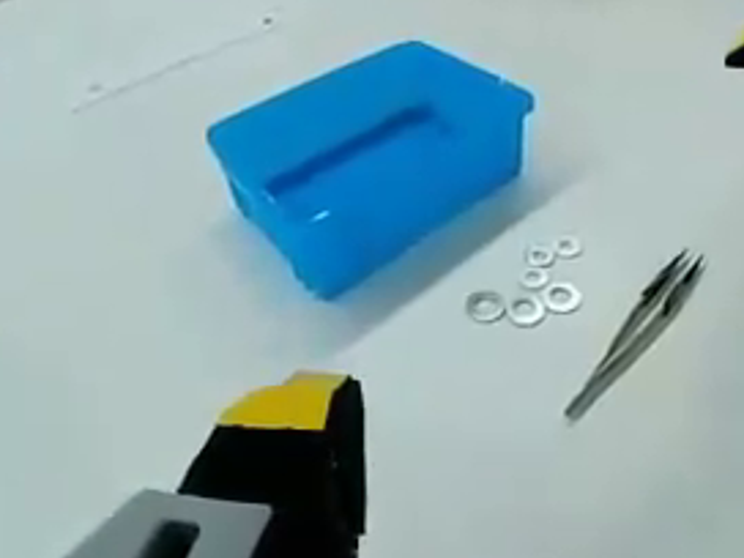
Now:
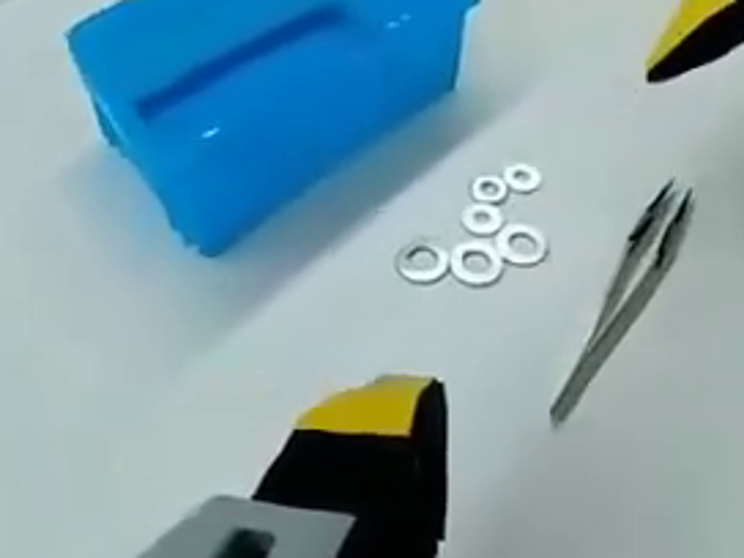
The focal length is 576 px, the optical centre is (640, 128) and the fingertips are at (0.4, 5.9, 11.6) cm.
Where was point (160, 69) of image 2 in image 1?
[284, 159]
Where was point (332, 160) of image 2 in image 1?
[420, 231]
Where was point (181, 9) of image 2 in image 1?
[299, 112]
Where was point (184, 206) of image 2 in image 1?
[306, 262]
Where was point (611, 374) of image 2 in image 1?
[618, 396]
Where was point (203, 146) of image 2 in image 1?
[321, 218]
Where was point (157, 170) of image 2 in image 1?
[284, 236]
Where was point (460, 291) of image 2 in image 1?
[512, 330]
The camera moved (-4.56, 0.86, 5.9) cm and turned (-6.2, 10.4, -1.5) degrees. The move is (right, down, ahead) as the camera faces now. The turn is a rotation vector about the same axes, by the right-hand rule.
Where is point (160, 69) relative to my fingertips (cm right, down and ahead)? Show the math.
Same point in image 1: (284, 159)
Lens distortion: too large to triangulate
Depth by eye ≈ 20.0 cm
Right of the camera ≈ -22.6 cm
Down from the camera ≈ -2.8 cm
Offset = (right, down, depth) - fingertips = (-22.6, -2.8, 20.0) - (0.4, 5.9, 11.6) = (-23.0, -8.7, 8.4) cm
Between the fingers? no
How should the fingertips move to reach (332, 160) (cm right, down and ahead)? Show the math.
Same point in image 1: (420, 231)
Lens distortion: too large to triangulate
Depth by eye ≈ 20.7 cm
Right of the camera ≈ -12.3 cm
Down from the camera ≈ 1.3 cm
Offset = (right, down, depth) - fingertips = (-12.3, 1.3, 20.7) - (0.4, 5.9, 11.6) = (-12.7, -4.6, 9.1) cm
Between the fingers? no
